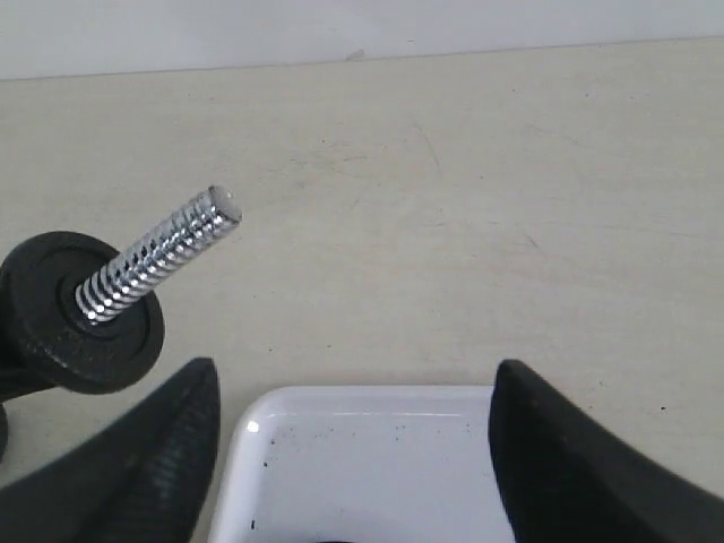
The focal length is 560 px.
1. Depth reading at the point at (x=220, y=50)? (Unit: millimeters) Leave out the unit.
585
2. Which of these two is further from the camera: the point at (x=384, y=445), the point at (x=720, y=485)?
point at (x=384, y=445)
3. What's the camera's distance to the point at (x=399, y=80)? (Unit: millimeters) Leave out the unit.
537
4. Which is the more faraway one, the point at (x=721, y=453) or the point at (x=127, y=162)?
point at (x=127, y=162)
5. How far does the point at (x=722, y=59) lie from the point of view of this shot? (Unit: millimeters) Leave out the unit.
447
6. How far would I have to move to get from the point at (x=722, y=59) to the point at (x=721, y=453) in a straight line? (Unit: millimeters) Leave out the unit.
324
